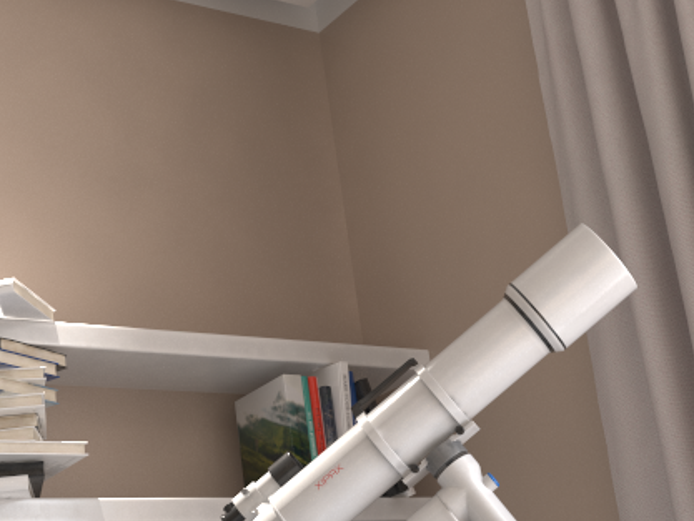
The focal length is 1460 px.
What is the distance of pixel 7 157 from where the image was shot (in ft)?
9.96

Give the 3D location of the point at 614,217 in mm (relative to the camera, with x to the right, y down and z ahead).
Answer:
(470, -76, 2552)

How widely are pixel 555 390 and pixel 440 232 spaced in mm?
510

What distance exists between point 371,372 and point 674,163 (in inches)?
36.6

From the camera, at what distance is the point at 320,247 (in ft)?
11.3

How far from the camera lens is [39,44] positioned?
318 cm

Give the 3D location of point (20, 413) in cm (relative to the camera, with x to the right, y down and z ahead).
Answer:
(-56, 26, 253)

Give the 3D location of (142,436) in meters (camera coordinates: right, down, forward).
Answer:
(-0.41, 0.36, 2.98)

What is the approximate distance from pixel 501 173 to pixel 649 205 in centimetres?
53

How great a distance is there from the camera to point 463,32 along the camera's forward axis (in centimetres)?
320

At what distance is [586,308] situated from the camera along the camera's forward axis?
1.97 m

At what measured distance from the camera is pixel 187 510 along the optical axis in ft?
8.90

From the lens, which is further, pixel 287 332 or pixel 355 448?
pixel 287 332

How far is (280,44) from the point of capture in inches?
141

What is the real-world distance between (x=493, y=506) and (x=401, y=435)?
0.51 ft

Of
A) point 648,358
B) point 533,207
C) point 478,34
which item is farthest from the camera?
point 478,34

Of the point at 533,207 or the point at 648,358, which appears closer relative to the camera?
the point at 648,358

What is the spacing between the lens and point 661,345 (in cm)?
245

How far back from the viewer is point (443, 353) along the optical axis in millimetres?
2010

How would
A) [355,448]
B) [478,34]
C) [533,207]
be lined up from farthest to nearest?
[478,34] → [533,207] → [355,448]

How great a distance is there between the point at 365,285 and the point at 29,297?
3.31 ft

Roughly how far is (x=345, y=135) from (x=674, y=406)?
4.49ft

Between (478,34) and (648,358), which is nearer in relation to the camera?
(648,358)
